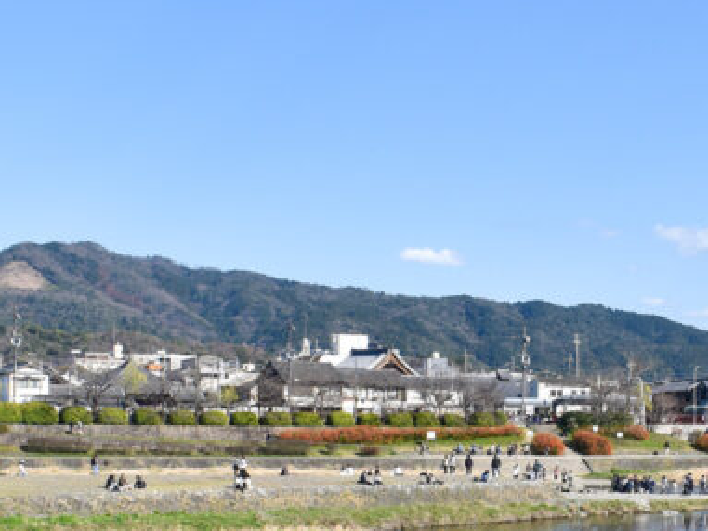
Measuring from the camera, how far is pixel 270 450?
74.5m

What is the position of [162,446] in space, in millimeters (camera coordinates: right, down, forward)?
(-11042, 10741, 73863)

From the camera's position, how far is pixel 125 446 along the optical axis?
73.1m

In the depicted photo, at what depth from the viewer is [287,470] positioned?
2663 inches

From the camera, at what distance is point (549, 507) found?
62.8 m

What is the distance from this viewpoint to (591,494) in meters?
68.5

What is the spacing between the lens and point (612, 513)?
62.6 meters

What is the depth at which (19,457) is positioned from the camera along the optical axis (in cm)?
6644

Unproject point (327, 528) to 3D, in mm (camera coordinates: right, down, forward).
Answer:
(-1036, 10696, 49883)

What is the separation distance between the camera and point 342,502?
55.5m

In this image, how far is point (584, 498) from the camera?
66.3m

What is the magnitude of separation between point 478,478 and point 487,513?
7031 mm

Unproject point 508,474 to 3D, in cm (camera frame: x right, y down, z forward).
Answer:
(910, 1239, 7181)
